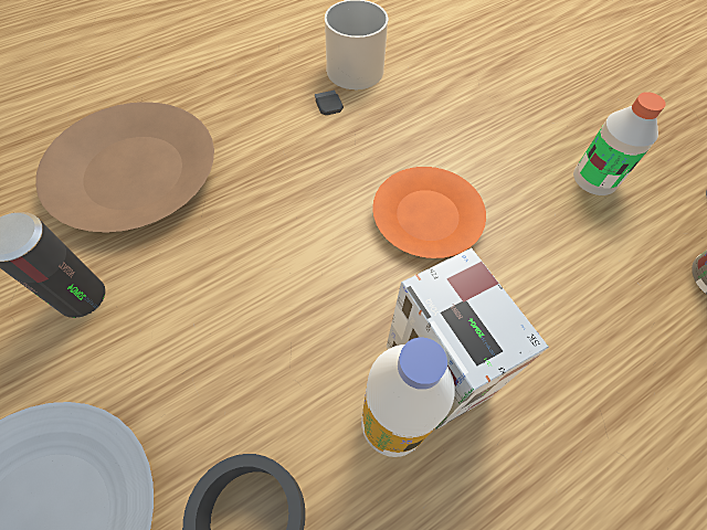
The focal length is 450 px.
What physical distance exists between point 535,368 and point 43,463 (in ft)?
1.642

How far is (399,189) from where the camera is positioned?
1.951 ft

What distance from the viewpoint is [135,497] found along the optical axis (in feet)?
1.337

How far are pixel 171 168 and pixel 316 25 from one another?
37.8cm

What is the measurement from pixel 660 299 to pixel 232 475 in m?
0.508

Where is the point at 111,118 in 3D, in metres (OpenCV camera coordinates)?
(-0.343, -0.207, 0.640)

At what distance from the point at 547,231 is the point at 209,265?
16.72 inches

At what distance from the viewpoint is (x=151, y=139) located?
0.640m

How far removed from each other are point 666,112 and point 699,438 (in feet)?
1.607

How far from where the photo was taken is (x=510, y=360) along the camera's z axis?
1.088ft

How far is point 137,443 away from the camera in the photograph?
424 mm

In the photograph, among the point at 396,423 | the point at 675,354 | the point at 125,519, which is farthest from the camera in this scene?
the point at 675,354

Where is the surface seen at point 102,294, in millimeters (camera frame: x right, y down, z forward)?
(-284, 33, 511)

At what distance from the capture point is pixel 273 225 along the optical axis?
1.886 ft

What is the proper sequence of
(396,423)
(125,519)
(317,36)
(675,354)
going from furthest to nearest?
1. (317,36)
2. (675,354)
3. (125,519)
4. (396,423)

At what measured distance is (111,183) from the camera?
0.599 m

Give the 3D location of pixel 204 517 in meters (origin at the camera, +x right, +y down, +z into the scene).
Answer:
(-0.130, 0.221, 0.395)

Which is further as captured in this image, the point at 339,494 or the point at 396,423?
the point at 339,494

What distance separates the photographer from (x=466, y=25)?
31.16 inches

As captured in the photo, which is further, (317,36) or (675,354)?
(317,36)

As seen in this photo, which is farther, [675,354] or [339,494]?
[675,354]

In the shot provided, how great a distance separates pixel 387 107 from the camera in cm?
68.6

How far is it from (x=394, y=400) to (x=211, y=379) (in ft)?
0.807
